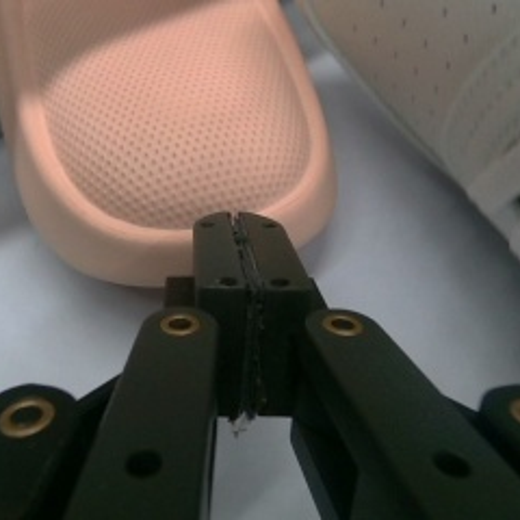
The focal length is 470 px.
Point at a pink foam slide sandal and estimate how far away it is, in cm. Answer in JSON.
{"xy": [163, 131], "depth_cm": 12.3}
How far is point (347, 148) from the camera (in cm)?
16.1
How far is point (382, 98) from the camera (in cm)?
12.9
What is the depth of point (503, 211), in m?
0.105
